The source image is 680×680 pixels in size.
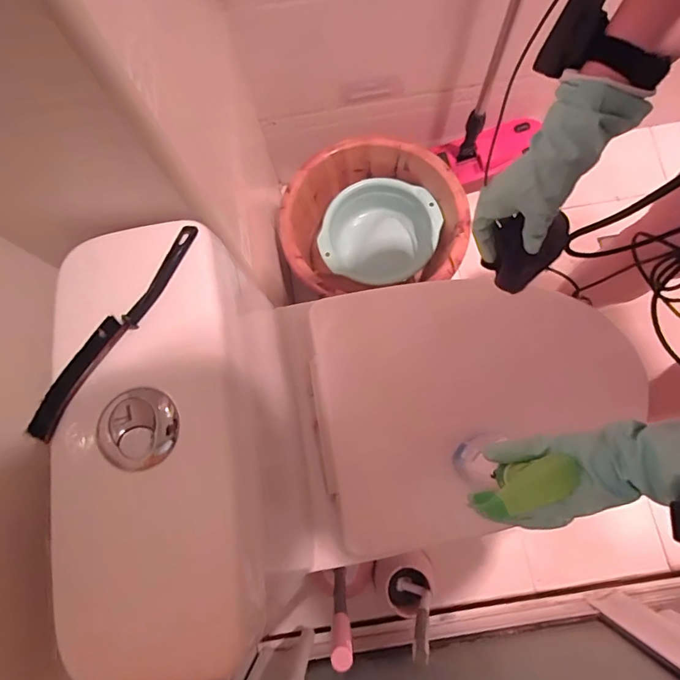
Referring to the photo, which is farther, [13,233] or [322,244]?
[322,244]

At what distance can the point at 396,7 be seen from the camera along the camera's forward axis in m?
0.80

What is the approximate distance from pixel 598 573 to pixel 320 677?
0.66 meters

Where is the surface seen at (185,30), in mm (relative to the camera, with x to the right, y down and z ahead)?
(-258, -516, 732)

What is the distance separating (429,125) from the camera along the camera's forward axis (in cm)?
113.3

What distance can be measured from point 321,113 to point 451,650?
3.876 feet

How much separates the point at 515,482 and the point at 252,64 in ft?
2.92

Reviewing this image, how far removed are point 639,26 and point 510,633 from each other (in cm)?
101.0

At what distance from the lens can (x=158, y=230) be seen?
421 mm

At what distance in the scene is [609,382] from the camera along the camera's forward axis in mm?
719

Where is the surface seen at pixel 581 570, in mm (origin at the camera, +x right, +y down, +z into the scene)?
(558, 532, 1016)

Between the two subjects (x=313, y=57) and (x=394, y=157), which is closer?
(x=313, y=57)

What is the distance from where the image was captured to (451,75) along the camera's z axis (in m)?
0.99

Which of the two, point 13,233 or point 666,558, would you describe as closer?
point 13,233

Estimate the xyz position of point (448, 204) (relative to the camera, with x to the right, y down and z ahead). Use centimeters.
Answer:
(25.4, -31.5, 102.4)

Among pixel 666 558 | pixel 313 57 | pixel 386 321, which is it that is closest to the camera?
pixel 386 321

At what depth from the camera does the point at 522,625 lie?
35.86 inches

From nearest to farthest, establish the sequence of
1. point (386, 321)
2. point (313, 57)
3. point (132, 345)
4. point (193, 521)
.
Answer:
point (132, 345) → point (193, 521) → point (386, 321) → point (313, 57)

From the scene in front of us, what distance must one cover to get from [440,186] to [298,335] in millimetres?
543

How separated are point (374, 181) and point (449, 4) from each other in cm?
36.0

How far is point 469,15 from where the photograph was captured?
2.767 ft

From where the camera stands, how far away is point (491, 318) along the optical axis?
75.9cm

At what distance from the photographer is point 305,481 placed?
0.63 m
